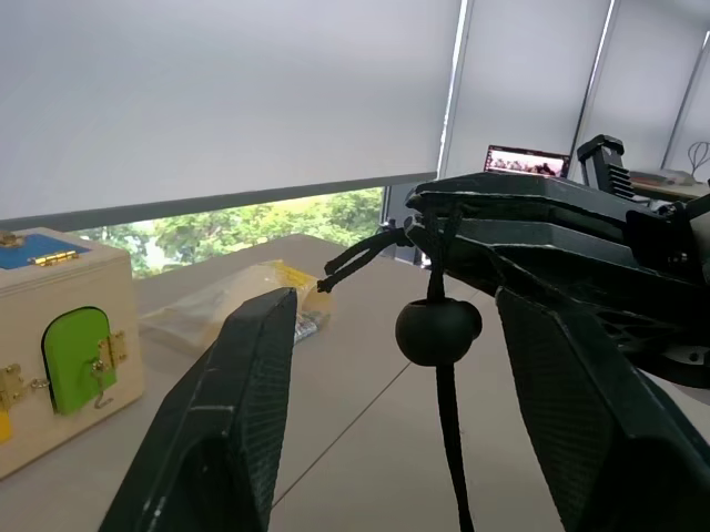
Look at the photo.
**Question:** Tell me how far into the scene the spot at pixel (589, 149) sits, measured from the camera.
**Answer:** 0.152 m

**Question:** Which of the spot at pixel (57, 211) and the round black toggle at (438, 331) is at the greater distance from the camera?
**Answer:** The spot at pixel (57, 211)

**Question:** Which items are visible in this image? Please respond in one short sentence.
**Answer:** A wooden box with small coloured doors, a clear plastic bag, a black cord with a round bead, black gripper fingers, window blinds and a screen are visible.

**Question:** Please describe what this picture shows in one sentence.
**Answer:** A black gripper is positioned over a pale tabletop near a black cord with a round bead, with a wooden box with latched doors to the left and lowered window blinds behind.

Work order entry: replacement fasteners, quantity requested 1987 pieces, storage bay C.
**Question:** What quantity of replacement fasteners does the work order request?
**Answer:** 1987 pieces

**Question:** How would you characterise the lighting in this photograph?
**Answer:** Dim indoors, with bright daylight below the blind.

